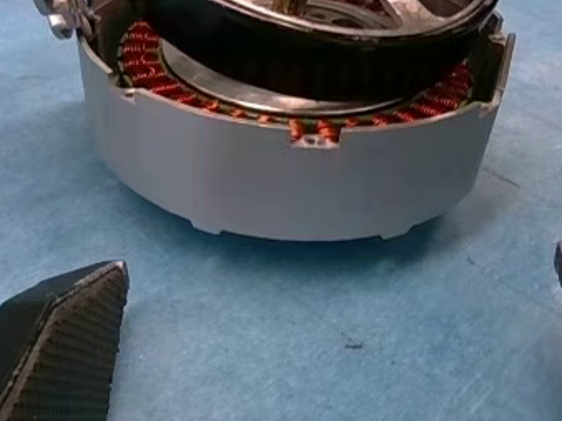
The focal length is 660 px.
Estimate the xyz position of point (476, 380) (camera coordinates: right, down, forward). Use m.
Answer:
(0.033, 0.029, 0.112)

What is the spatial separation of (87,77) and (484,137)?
74 millimetres

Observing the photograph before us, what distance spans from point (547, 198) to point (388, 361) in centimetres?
6.7

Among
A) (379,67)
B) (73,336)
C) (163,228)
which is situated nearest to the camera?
(73,336)

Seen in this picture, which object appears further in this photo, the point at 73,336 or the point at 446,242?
the point at 446,242

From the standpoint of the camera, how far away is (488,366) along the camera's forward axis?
0.114 metres

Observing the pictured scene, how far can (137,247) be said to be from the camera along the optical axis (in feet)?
0.419

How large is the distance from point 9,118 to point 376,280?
0.308ft

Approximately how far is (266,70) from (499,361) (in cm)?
6.4

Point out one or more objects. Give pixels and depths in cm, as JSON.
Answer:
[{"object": "grey motor housing", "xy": [280, 173], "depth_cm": 10.8}, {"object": "spoked rotor", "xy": [245, 32], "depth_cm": 10.3}]

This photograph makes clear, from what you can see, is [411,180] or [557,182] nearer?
[411,180]

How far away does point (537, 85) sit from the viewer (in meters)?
0.199

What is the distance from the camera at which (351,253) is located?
0.133m

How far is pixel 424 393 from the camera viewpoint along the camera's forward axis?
109 millimetres

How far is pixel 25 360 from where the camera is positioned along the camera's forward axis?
72mm

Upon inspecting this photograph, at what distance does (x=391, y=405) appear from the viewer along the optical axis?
0.107 m

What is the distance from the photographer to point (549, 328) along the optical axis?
12.2cm

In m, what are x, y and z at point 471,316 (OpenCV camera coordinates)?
(0.035, 0.020, 0.123)
